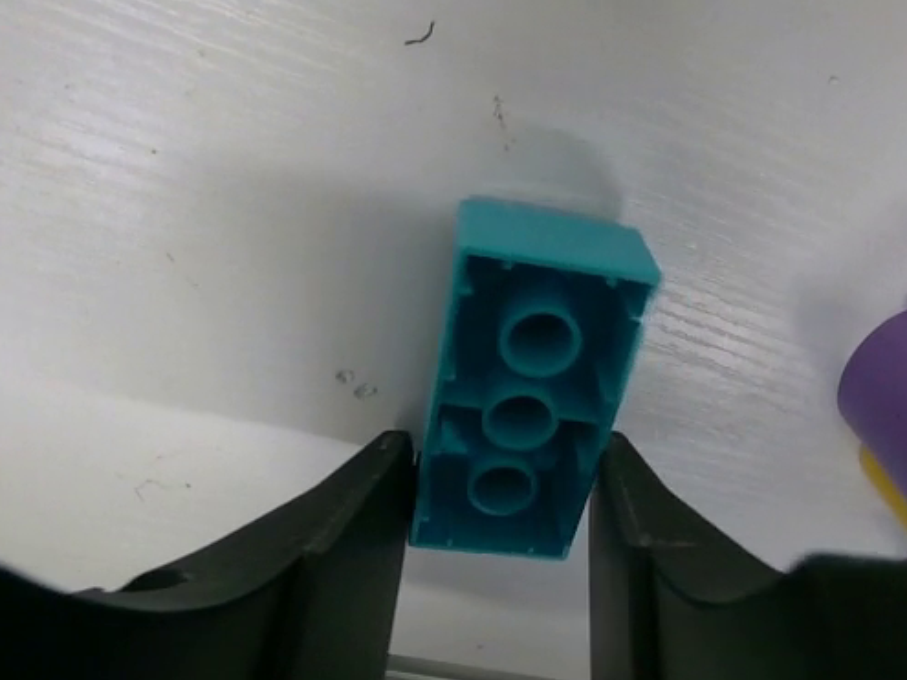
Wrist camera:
Question: Before the grasp: does the teal brick fit within a 4.4 centimeters grip aperture? Reply YES or NO.
Answer: YES

Question: The teal brick length in cm?
Answer: 6.6 centimeters

Question: How far off is the white worktop from whoever took this picture in cm?
Answer: 11.4 centimeters

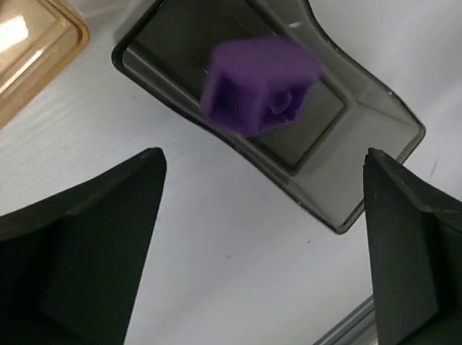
Question: Before the grasp: does the purple brick fit within a 7 centimeters grip aperture? Reply YES or NO.
Answer: YES

Question: How far off is the purple brick from whoever took this picture in cm?
Answer: 19.5 centimeters

